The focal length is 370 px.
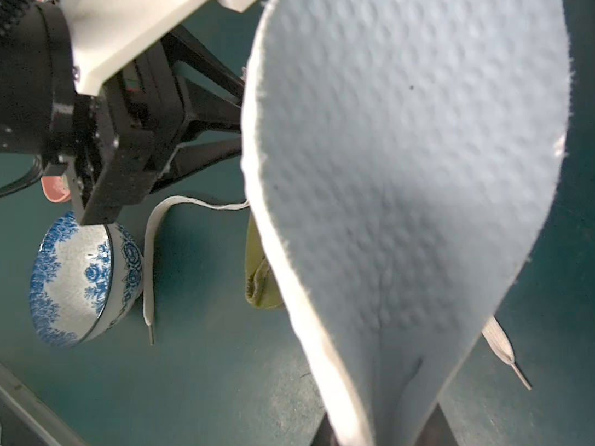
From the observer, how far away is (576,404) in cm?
19.6

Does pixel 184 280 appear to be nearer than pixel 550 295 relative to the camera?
No

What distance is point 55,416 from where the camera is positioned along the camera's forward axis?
459 millimetres

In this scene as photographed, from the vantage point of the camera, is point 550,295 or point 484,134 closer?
point 484,134

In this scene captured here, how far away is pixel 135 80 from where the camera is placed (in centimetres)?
17.3

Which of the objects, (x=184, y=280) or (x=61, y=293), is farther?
(x=61, y=293)

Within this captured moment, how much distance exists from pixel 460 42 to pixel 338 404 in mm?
68

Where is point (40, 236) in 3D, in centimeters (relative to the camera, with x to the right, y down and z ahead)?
(-31.8, 1.5, 54.8)

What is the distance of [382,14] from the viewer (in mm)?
66

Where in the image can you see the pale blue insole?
(408, 120)

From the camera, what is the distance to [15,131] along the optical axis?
17.2cm

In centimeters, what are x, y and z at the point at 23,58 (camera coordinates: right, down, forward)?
(-9.8, -5.7, 15.9)

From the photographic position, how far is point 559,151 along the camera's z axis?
2.44 inches

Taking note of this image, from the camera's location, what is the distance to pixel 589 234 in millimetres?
204

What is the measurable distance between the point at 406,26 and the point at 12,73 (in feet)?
0.51

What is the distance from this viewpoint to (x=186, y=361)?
1.213 ft

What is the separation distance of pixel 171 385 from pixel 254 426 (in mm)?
99

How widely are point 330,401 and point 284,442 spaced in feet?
0.86
